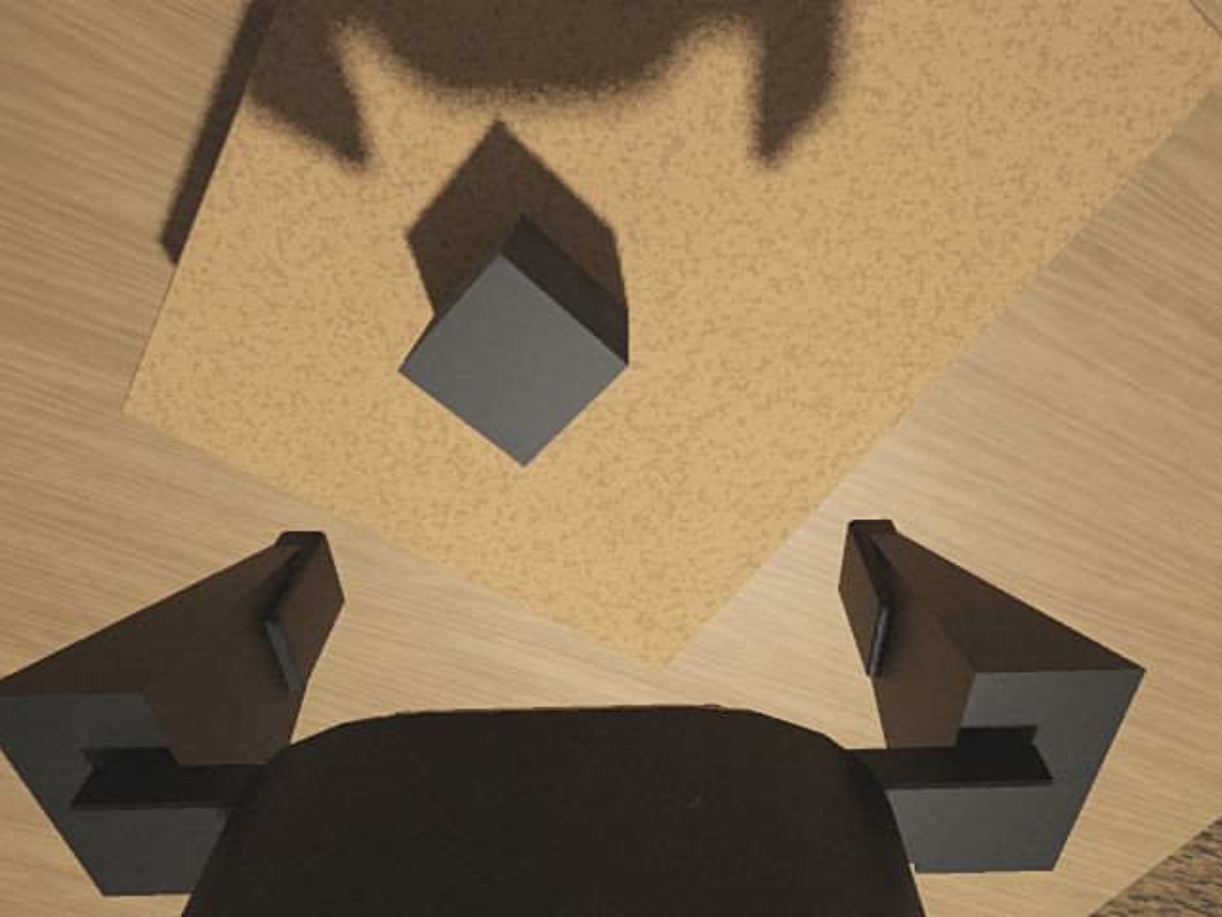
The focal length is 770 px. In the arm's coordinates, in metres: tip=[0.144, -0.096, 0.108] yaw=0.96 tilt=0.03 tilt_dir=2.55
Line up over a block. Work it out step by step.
Block: at (522, 344)
Where the gripper would land: (607, 351)
Offset right in the picture ≈ -0.018 m
Offset up in the picture ≈ 0.019 m
Picture right, in the arm's axes = (cos(yaw), sin(yaw)) = (cos(0.96), sin(0.96)) = (0.574, 0.819)
Picture up, in the arm's axes = (-sin(yaw), cos(yaw)) = (-0.819, 0.574)
Move = offset right × picture right + offset up × picture up = -0.018 × (0.574, 0.819) + 0.019 × (-0.819, 0.574) = (-0.026, -0.004) m
Target = tip + move = (0.144, -0.096) + (-0.026, -0.004) = (0.118, -0.100) m
Distance to move = √((-0.026)² + (-0.004)²) = 0.026 m
Lined up before the move (within 0.02 m)? 0.026 ≥ 0.02, so no
